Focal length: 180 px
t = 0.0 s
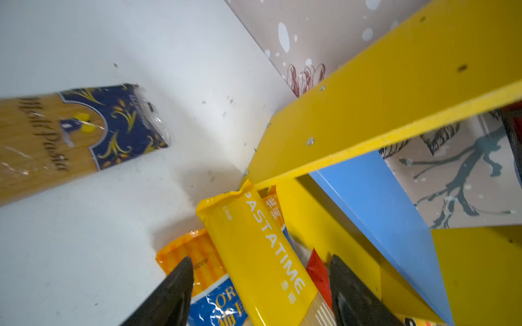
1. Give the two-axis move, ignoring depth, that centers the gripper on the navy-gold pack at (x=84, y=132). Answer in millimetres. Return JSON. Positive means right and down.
{"right_mm": -163, "down_mm": -31}
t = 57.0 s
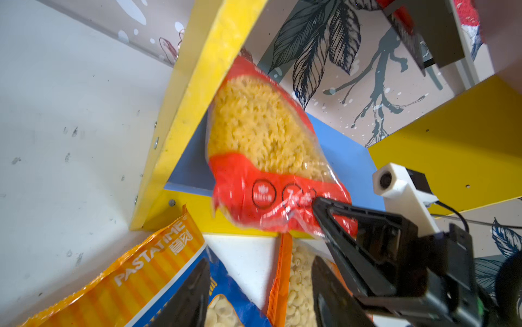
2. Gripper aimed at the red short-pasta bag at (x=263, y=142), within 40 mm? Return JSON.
{"answer": true}
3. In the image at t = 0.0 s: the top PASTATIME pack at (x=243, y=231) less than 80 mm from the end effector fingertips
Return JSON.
{"answer": false}
